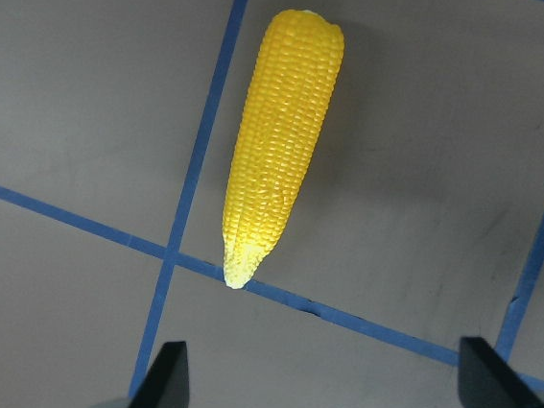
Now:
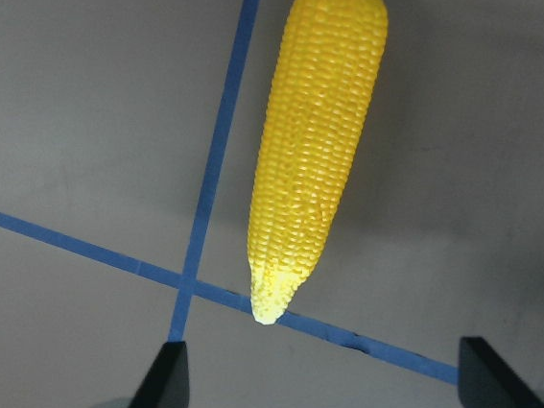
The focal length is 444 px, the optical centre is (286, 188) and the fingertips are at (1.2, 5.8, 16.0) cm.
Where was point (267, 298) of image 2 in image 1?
[236, 266]
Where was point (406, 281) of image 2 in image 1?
[352, 257]
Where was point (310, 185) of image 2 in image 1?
[274, 175]
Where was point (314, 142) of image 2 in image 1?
[278, 140]
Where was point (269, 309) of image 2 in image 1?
[238, 275]
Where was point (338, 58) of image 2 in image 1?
[300, 74]
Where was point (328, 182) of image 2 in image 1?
[289, 173]
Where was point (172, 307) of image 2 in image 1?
[157, 275]
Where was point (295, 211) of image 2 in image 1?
[262, 195]
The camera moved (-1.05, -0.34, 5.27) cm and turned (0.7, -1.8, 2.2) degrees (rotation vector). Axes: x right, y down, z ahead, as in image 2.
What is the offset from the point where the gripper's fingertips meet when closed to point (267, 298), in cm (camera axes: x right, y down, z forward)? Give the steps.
In image 1: (236, 266)
Lens distortion: small
With the camera's turn undone = (236, 266) rotated by (-0.7, 1.8, -2.2) degrees = (253, 273)
Shift in y = 273 - 298 = -25 px
Pixels from centre = 273 - 188 = 85 px
Depth = (focal length × move down - pixels from centre × move ahead) / shift = (444 × (-0.34) - 85 × 5.27) / (-25) = (-150.96 - 447.95) / (-25) = -598.91 / (-25) = 24.0 cm
Right of the camera = (x - centre x) × depth / focal length = (267 - 286) × 24.0 / 444 = -1.0 cm
Down from the camera = (y - centre y) × depth / focal length = (298 - 188) × 24.0 / 444 = 5.9 cm
Offset = (right, down, depth) - fingertips = (-1.0, 5.9, 24.0) - (1.2, 5.8, 16.0) = (-2.2, 0.1, 8.0) cm
If I closed now, would that point be between the fingertips? no
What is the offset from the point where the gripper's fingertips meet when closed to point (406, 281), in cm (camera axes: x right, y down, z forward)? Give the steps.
In image 1: (352, 257)
Lens distortion: small
With the camera's turn undone = (352, 257) rotated by (-0.7, 1.8, -2.2) degrees = (369, 260)
Shift in x = 369 - 406 = -37 px
Pixels from centre = 369 - 286 = 83 px
Depth = (focal length × move right - pixels from centre × move ahead) / shift = (444 × (-1.05) - 83 × 5.27) / (-37) = (-466.2 - 437.41) / (-37) = -903.61 / (-37) = 24.4 cm
Right of the camera = (x - centre x) × depth / focal length = (406 - 286) × 24.4 / 444 = 6.6 cm
Down from the camera = (y - centre y) × depth / focal length = (281 - 188) × 24.4 / 444 = 5.1 cm
Offset = (right, down, depth) - fingertips = (6.6, 5.1, 24.4) - (1.2, 5.8, 16.0) = (5.4, -0.7, 8.4) cm
If I closed now, would that point be between the fingertips? no
